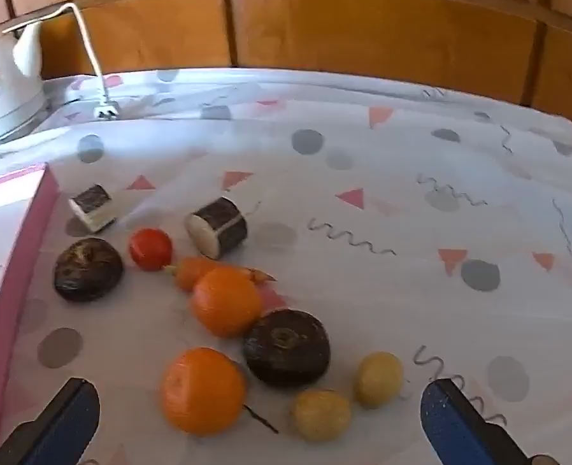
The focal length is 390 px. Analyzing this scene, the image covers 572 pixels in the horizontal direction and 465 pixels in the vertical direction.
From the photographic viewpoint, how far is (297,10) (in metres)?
0.421

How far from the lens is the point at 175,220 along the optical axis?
11.53 inches

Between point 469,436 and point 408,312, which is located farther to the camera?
point 408,312

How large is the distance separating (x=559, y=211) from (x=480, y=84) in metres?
0.225

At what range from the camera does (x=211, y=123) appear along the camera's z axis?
1.224 feet

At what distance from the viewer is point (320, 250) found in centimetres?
26.9

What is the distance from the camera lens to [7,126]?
42.6 centimetres

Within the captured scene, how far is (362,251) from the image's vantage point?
0.269 m

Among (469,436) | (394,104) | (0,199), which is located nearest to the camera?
(469,436)

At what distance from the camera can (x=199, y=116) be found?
0.377 metres

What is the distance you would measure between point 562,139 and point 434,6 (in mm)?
230

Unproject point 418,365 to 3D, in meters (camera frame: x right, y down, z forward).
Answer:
(0.074, 0.072, 0.199)

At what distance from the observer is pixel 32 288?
0.768 feet

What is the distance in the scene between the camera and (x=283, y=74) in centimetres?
45.6

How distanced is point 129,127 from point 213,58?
0.181 m

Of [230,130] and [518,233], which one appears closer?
[518,233]

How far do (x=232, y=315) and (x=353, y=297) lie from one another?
81 mm

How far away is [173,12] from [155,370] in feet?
1.470

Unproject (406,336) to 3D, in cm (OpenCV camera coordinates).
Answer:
(7.0, 5.9, 21.5)

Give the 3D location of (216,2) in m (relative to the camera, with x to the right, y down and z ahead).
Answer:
(-0.081, -0.292, 0.428)

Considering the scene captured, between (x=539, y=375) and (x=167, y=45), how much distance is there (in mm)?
543

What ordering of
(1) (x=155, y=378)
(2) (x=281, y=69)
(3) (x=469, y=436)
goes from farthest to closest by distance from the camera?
1. (2) (x=281, y=69)
2. (1) (x=155, y=378)
3. (3) (x=469, y=436)
